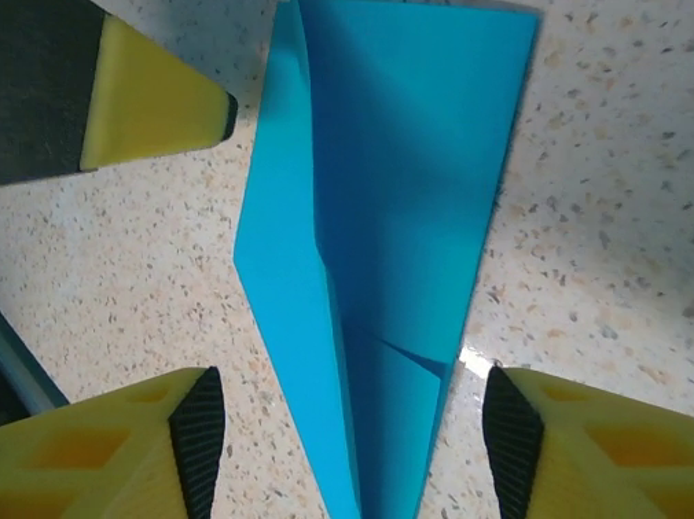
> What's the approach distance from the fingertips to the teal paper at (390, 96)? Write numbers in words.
Nine centimetres
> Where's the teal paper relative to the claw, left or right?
Right
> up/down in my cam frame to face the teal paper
Up
